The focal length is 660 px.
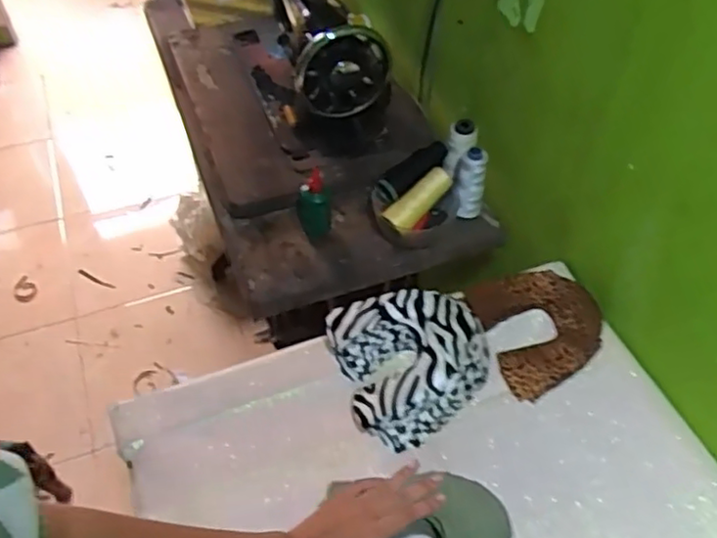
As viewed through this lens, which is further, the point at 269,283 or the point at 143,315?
the point at 143,315

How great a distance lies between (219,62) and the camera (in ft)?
3.784

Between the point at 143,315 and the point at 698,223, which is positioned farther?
the point at 143,315

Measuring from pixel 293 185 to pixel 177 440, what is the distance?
406mm

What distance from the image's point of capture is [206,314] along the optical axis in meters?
1.725

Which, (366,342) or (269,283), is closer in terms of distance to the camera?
(366,342)

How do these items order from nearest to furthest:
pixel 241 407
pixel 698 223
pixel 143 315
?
pixel 698 223
pixel 241 407
pixel 143 315

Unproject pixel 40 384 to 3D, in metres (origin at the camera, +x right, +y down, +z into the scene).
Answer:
(-0.759, 0.277, 1.578)

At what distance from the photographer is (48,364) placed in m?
1.618

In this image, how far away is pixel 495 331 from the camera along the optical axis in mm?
828

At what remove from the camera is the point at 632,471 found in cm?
72.7

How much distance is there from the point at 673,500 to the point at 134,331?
52.84 inches

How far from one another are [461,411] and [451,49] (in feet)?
1.968

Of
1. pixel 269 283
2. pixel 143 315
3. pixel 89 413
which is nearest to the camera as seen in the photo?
pixel 269 283

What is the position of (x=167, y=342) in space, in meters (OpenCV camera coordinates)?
(-0.480, 0.186, 1.660)

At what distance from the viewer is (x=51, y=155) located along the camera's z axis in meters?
2.141

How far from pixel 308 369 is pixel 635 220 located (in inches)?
16.97

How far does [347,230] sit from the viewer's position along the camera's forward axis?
957 mm

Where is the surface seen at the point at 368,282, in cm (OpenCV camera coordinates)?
(1.4, 1.8, 91.6)

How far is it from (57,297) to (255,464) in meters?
1.224

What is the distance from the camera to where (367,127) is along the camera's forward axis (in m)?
1.076

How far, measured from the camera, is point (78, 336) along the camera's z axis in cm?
167.6

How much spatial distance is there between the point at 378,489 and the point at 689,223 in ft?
1.402
